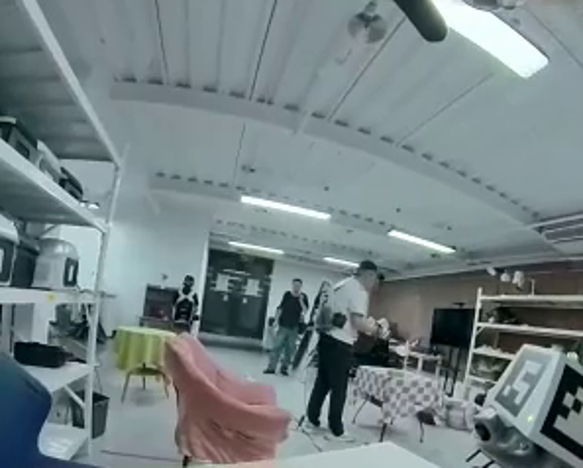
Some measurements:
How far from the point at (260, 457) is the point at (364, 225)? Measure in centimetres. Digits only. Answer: 424
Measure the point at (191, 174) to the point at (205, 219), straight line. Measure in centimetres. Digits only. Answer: 109
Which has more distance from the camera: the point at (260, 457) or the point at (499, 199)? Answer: point at (499, 199)
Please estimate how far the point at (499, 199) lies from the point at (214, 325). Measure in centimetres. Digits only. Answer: 467
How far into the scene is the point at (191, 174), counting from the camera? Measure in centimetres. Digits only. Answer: 431
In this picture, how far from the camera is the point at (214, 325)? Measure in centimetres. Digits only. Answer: 494
